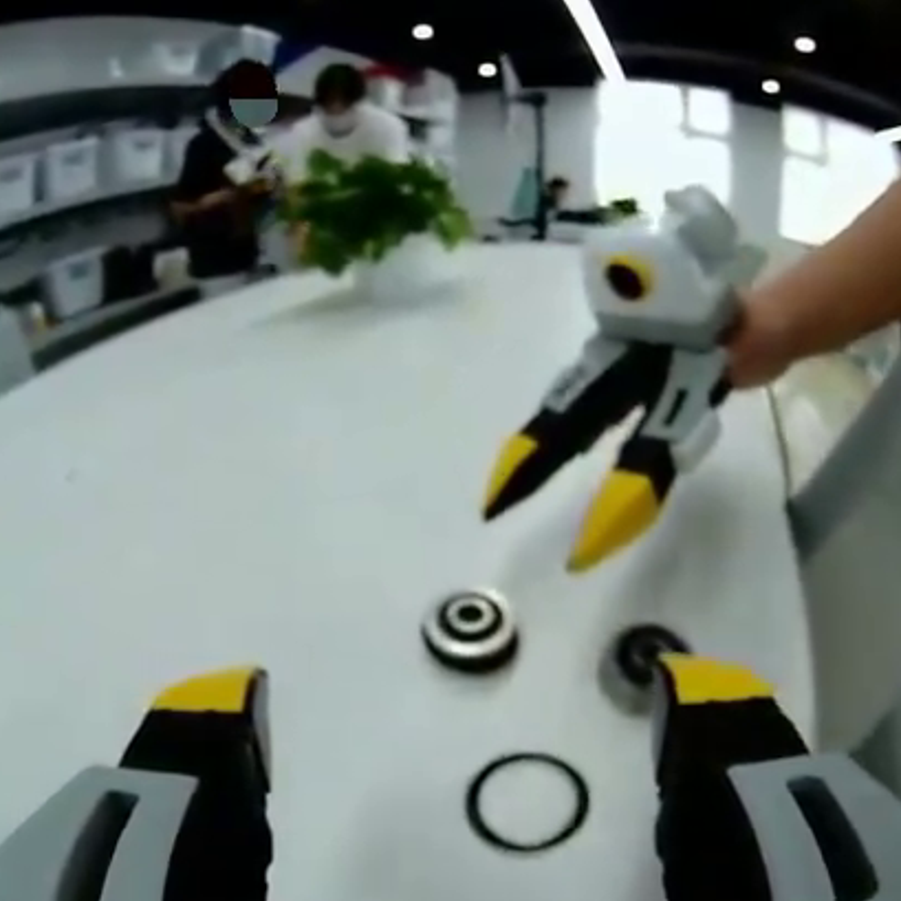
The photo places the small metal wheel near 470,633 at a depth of 19 cm.
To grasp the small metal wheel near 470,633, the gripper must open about 4 cm.
